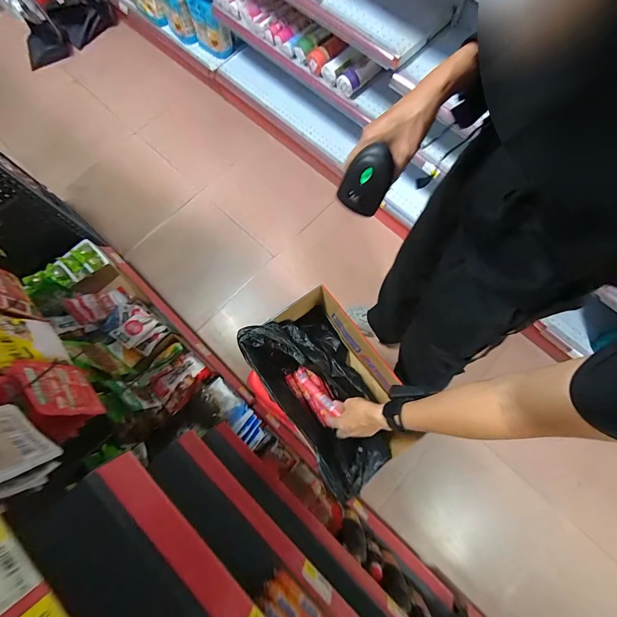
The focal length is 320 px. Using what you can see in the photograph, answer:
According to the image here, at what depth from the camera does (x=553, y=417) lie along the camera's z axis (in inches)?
12.10

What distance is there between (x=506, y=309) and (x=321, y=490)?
0.795 meters

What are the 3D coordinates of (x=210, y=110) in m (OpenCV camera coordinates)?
(-0.484, -0.983, 1.568)

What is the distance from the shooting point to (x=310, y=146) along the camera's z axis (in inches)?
57.76

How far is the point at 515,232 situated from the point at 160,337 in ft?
3.454

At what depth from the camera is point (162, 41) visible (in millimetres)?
1537

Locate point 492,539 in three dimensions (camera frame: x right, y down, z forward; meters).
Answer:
(0.714, 0.899, 1.231)

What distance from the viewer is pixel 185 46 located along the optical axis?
1537 millimetres

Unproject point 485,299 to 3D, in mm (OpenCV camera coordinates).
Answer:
(307, -15, 548)

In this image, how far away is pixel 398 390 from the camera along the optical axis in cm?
57.6

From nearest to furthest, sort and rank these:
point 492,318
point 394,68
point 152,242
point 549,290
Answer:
point 549,290 < point 492,318 < point 394,68 < point 152,242

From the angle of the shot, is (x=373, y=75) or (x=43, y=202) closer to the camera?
(x=43, y=202)

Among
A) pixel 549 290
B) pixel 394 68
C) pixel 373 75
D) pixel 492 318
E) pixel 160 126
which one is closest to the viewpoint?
pixel 549 290

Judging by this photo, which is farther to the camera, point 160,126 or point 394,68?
point 160,126

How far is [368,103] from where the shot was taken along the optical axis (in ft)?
3.868

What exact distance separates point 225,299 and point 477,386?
112.3 cm

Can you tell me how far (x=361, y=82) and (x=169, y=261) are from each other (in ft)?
3.384

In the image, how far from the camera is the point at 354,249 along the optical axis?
1564 mm

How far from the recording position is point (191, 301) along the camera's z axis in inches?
51.22

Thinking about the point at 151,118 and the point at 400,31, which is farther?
the point at 151,118

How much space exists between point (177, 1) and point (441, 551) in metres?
2.521

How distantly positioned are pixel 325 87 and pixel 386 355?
1107 millimetres

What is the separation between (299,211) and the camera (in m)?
1.496
